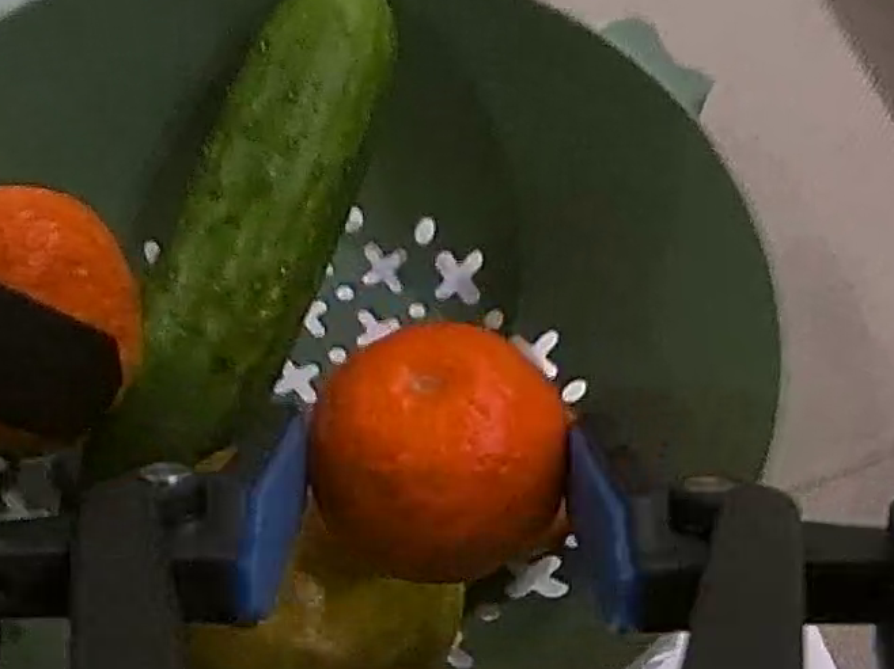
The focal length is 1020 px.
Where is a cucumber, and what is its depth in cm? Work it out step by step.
Position in the image: (269, 194)
Opposite edges: (183, 200), (328, 261)
Apparent size = sqrt((328 - 183)^2 + (261 - 200)^2) = 157 px
Real size: about 3.5 cm
Distance from the camera = focal length * real size / apparent size = 1020 * 3.5 / 157 = 22.7 cm
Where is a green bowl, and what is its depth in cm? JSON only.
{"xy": [541, 194], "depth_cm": 25.9}
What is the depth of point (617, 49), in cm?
23.1
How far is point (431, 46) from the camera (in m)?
0.255
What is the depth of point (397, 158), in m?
0.275
